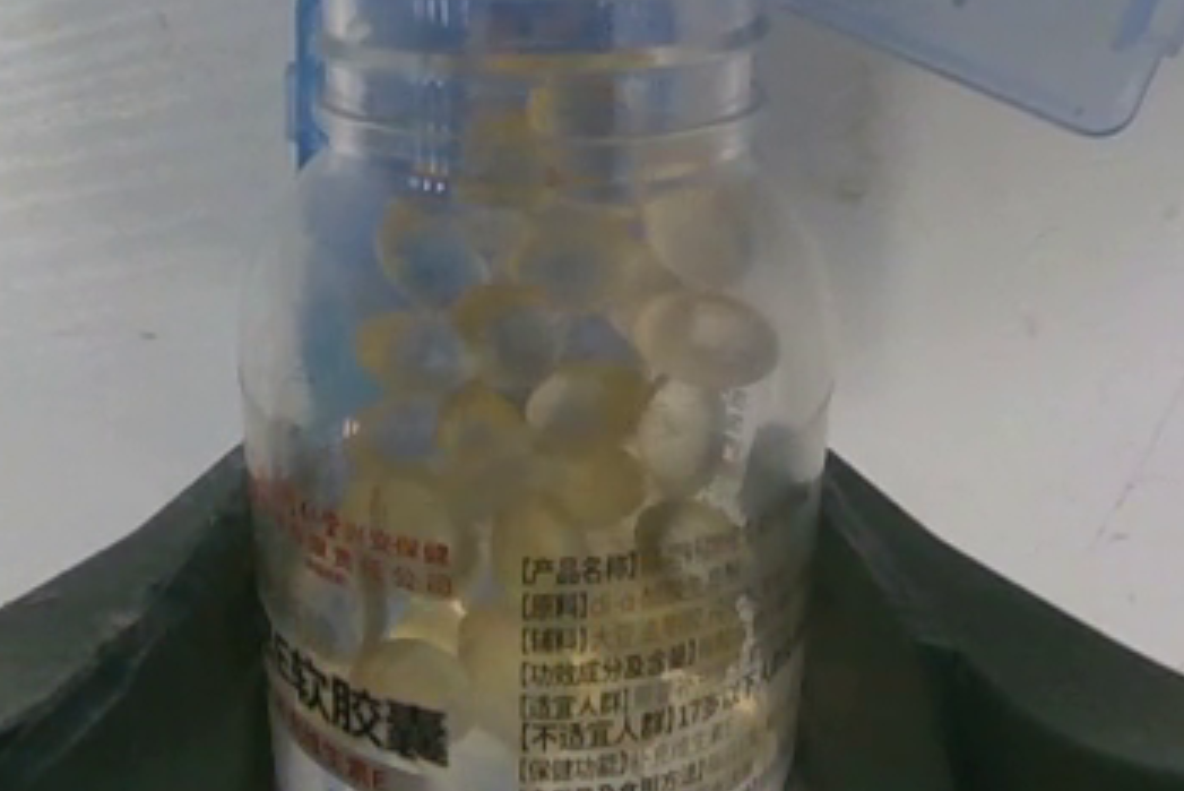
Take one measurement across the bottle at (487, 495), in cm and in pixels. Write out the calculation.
Real size ≈ 4.6 cm
Edges: (256, 495), (812, 495)
Apparent size = 812 - 256 = 556 px
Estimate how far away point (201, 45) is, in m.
0.150
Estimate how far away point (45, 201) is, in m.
0.162
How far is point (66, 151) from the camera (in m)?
0.158
